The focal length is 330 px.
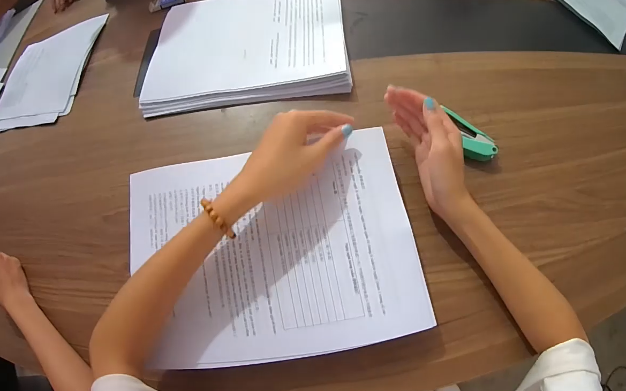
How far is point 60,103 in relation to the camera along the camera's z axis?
447 millimetres

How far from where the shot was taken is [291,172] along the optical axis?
28.1 centimetres

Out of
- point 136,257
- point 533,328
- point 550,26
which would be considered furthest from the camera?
point 550,26

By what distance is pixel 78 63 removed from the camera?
0.466m

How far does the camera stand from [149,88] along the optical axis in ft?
1.385

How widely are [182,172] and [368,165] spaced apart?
0.663 feet

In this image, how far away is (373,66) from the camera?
0.423 meters

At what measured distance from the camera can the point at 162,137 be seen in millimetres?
423

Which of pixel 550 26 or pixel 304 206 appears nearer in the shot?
pixel 304 206

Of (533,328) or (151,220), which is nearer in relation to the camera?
(533,328)

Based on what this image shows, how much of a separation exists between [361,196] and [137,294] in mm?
229

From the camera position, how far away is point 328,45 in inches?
16.45

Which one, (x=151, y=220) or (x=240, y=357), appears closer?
(x=240, y=357)

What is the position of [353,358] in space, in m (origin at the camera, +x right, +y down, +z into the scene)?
(0.038, 0.171, 0.314)

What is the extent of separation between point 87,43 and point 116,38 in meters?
0.068

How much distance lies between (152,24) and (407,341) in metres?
0.627

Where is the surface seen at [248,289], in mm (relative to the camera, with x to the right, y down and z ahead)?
(-63, 92, 307)

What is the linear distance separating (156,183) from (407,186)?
0.288 metres

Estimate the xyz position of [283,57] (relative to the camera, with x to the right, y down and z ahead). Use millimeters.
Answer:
(-42, -185, 420)

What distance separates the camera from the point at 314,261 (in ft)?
1.018

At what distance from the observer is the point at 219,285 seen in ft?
1.018

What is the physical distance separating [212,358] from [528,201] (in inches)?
15.45

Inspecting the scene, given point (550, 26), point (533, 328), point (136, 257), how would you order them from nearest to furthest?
point (533, 328), point (136, 257), point (550, 26)
